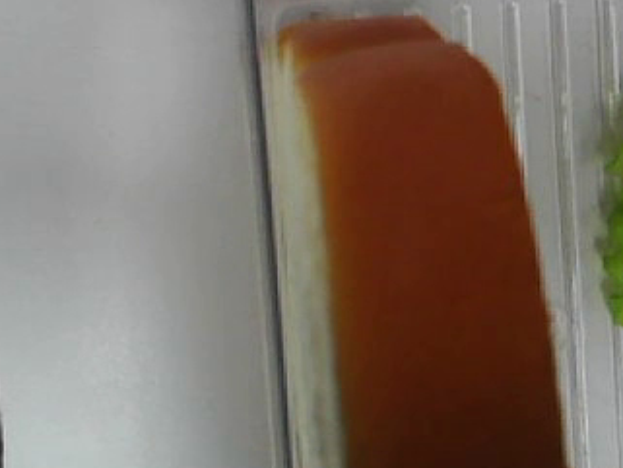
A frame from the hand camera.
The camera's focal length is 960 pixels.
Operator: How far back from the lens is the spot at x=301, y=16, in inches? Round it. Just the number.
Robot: 8
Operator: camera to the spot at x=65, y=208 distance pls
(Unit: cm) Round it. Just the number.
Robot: 21
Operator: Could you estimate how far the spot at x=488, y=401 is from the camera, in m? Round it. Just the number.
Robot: 0.08
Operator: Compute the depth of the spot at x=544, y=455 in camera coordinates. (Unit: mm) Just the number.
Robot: 81
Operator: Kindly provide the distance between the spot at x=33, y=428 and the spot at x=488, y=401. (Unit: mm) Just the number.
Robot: 154
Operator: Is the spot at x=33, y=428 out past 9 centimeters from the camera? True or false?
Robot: True.
